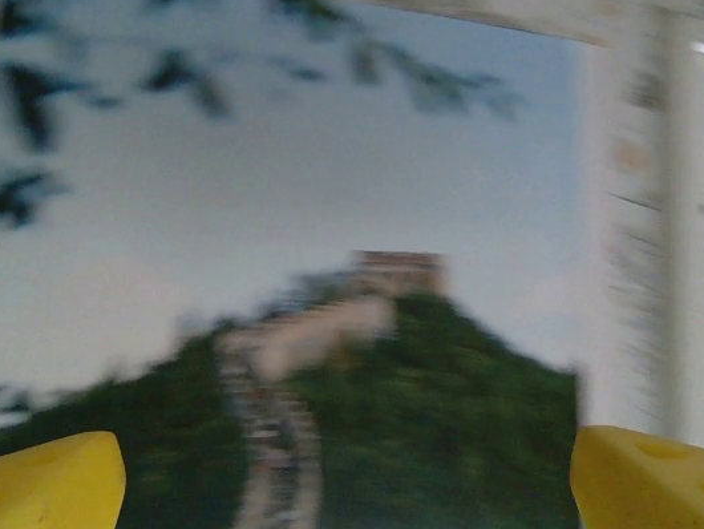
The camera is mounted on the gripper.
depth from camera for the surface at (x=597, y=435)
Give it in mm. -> 86 mm
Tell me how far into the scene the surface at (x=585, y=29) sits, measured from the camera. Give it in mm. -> 271 mm
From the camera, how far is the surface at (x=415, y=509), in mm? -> 217 mm
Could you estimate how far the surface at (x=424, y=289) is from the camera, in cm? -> 23.1 cm
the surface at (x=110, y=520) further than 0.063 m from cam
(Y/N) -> Y
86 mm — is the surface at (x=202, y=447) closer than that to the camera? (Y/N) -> N
